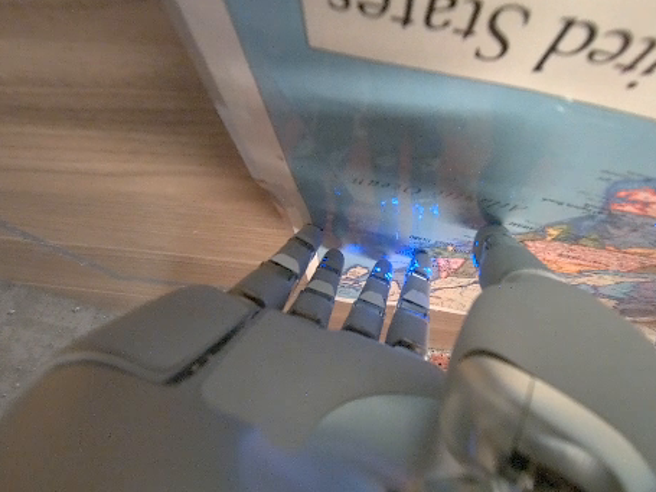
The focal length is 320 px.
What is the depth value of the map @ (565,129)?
That's 80 millimeters.
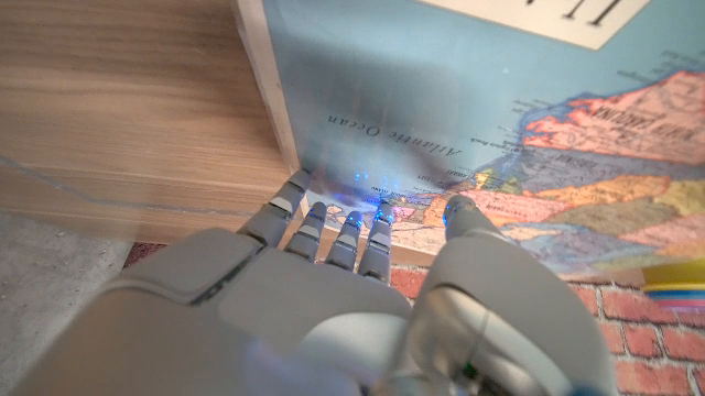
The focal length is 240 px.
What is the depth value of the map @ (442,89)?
That's 88 millimeters.
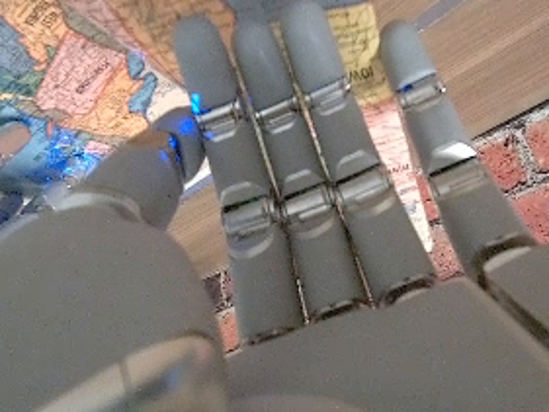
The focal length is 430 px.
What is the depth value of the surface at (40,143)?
That's 302 millimeters.
